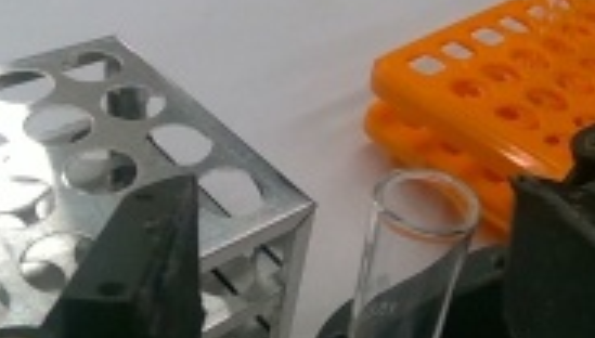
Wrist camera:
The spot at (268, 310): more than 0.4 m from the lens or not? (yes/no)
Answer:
No
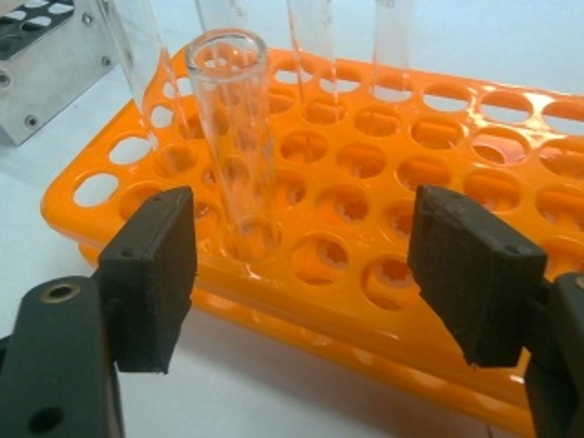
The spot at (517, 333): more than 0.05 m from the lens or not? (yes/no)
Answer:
Yes
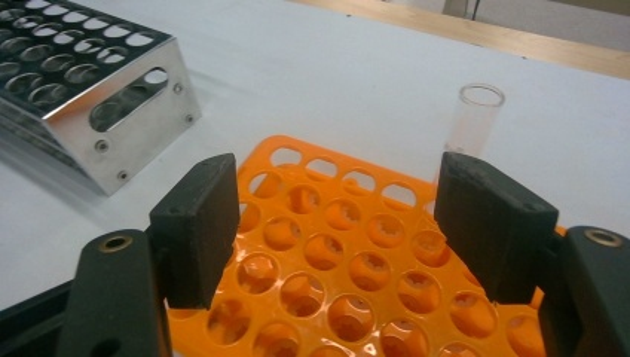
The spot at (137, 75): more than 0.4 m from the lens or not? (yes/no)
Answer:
No
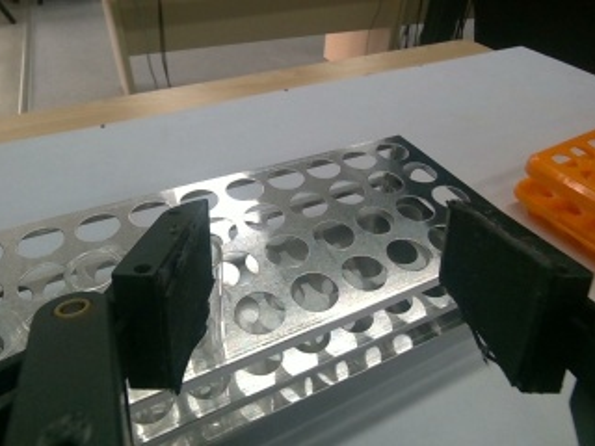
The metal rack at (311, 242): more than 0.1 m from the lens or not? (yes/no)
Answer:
Yes
